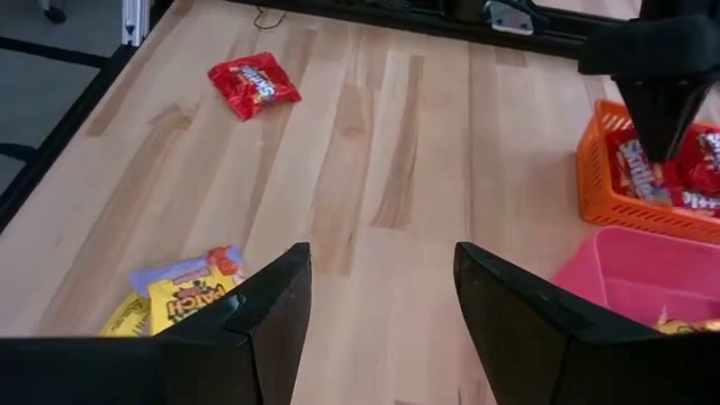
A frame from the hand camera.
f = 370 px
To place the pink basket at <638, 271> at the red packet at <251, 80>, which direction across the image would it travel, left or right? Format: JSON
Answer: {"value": "left"}
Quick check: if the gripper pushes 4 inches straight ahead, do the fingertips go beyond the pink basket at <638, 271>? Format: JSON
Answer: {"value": false}
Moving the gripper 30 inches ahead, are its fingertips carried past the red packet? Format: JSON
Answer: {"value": true}
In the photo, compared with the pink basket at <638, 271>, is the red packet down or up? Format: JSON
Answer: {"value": "up"}
